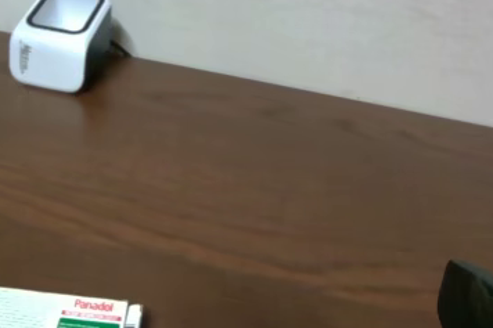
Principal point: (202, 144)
Query: Position of the scanner w.r.t. the fingertips, camera axes x right, y down, z forward, in cm.
Result: -14.8, -14.4, 36.9
